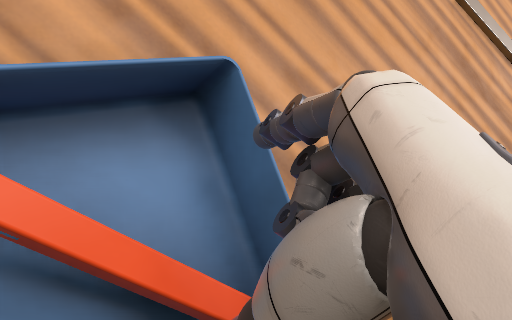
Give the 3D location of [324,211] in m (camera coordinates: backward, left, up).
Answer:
(-0.106, -0.016, -0.012)

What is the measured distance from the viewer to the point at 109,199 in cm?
24.0

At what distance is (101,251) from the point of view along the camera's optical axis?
0.625ft

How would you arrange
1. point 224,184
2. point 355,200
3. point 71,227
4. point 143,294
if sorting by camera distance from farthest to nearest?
point 224,184 → point 143,294 → point 71,227 → point 355,200

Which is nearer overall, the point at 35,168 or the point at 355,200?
the point at 355,200

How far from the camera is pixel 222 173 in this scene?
11.33 inches

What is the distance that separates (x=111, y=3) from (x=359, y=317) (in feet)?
0.842

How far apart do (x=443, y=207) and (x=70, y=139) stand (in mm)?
206

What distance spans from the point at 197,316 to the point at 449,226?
0.579 feet

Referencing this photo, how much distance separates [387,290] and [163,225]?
18.1 centimetres

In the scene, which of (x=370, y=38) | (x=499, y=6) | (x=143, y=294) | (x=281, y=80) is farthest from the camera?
(x=499, y=6)

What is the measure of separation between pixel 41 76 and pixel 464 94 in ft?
1.597

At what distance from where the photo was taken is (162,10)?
1.010 feet

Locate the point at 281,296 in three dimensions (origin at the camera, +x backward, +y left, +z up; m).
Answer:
(-0.107, -0.006, -0.033)

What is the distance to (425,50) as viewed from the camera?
51.7 cm

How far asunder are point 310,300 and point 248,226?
0.594 feet

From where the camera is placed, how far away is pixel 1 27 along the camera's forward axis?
0.785 ft

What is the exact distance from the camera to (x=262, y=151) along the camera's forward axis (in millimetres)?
259

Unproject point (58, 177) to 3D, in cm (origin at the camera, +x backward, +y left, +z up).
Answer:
(-22.8, 10.1, -0.9)

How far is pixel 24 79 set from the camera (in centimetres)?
19.7

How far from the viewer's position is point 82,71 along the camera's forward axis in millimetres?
209

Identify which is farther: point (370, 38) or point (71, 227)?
point (370, 38)
